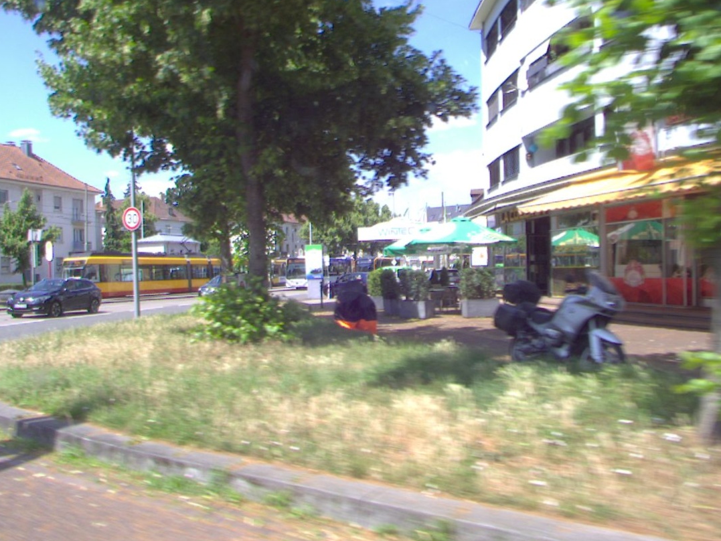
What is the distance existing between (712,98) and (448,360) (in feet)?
14.0

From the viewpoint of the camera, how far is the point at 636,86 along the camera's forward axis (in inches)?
142

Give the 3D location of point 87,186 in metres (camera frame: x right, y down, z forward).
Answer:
(-25.96, -7.69, 62.85)

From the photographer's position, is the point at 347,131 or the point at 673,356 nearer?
the point at 347,131

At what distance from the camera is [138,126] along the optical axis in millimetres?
10571

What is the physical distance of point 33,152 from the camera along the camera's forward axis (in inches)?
2644

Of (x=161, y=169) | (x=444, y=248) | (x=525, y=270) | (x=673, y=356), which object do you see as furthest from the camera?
(x=525, y=270)

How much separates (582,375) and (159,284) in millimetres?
49688

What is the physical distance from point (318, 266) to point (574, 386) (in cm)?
3311

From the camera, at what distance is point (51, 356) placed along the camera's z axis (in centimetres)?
850

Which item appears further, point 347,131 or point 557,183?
point 557,183

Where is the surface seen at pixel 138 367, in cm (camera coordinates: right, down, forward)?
(-263, 111, 780)

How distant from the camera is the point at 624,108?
174 inches

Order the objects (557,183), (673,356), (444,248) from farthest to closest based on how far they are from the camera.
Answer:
(444,248), (557,183), (673,356)

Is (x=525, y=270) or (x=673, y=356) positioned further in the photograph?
(x=525, y=270)

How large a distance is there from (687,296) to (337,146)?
9.44m

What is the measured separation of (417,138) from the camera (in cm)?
1077

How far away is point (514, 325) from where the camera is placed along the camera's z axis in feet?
28.4

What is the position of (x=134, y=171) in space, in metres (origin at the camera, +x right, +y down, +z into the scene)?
(-3.74, -1.59, 10.97)

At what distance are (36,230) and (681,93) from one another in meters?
42.1

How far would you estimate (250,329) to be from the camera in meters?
9.71

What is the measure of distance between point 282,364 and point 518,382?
2.92m

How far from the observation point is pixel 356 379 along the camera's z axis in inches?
257
